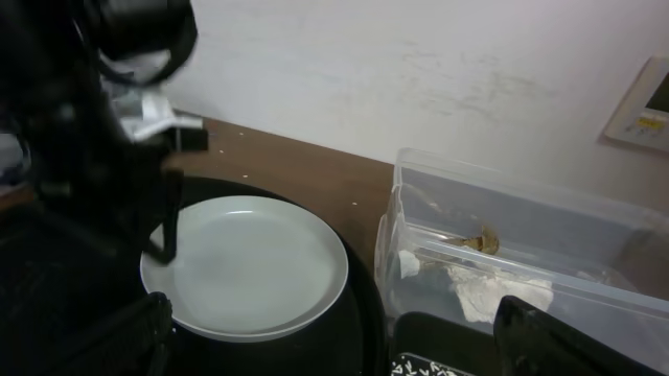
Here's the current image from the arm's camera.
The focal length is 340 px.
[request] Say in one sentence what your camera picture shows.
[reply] The picture shows a white plate on a dark round surface beside a clear plastic bin, in front of a white wall, with dark blurry equipment on the left.
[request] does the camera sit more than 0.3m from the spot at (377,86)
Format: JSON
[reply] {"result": true}
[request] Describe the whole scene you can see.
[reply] A round white plate rests on a dark round surface, with a blurry black mechanical object looming over it on the left. To the right is a clear plastic bin holding a crumpled white item and a small brownish object. Behind them are a brown surface and a scuffed white wall with a pale device at the right edge.
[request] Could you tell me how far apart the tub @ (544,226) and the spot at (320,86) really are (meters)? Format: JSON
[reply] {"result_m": 0.403}
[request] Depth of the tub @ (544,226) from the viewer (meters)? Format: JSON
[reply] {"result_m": 0.434}
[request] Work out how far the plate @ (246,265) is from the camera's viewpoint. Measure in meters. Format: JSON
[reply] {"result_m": 0.332}
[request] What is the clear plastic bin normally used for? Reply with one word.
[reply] Storage
